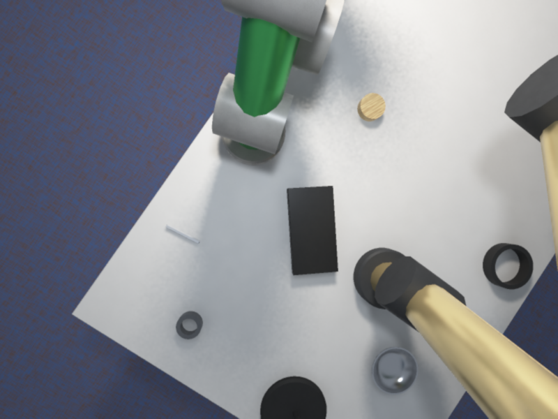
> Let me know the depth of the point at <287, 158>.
0.630 metres
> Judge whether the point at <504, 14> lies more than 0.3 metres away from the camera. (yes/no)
yes
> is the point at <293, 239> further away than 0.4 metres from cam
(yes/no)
yes
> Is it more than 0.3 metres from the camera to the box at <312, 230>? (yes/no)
yes
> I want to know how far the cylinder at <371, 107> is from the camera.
0.621 metres
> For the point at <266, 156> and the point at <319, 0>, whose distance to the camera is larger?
the point at <266, 156>
